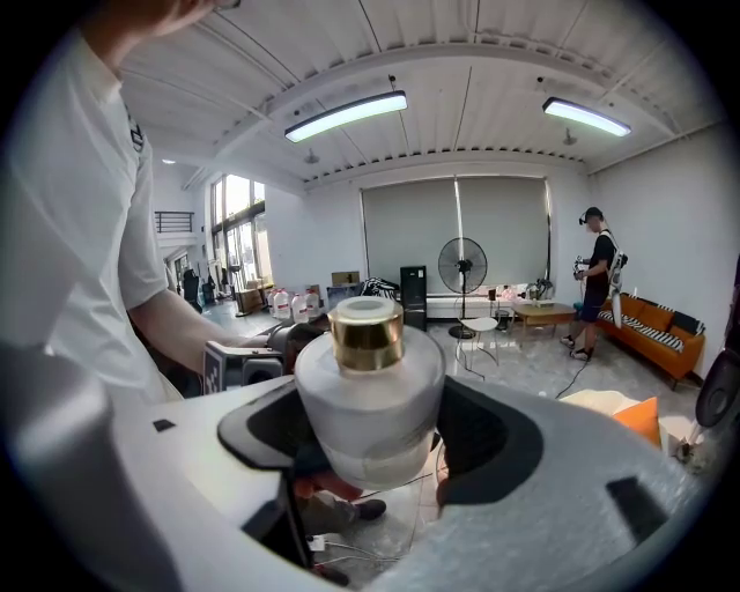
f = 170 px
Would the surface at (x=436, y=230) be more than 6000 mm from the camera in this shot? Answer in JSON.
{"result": false}
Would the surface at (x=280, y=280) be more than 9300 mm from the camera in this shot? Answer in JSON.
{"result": false}
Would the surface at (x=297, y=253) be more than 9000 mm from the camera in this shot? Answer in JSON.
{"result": false}
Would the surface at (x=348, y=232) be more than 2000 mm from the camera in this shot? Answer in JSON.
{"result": true}
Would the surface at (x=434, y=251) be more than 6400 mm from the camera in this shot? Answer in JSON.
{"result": false}
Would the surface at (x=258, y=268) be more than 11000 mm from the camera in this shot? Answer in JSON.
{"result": false}
